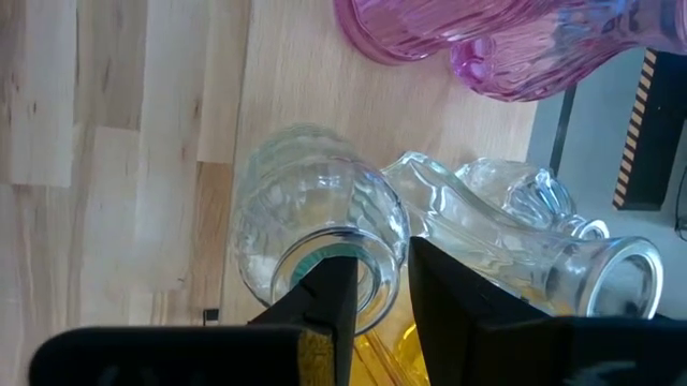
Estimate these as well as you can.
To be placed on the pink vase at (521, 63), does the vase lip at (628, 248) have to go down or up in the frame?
up
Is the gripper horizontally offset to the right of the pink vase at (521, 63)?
nope
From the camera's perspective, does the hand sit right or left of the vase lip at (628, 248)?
left
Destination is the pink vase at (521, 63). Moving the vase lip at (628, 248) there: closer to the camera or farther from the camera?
farther
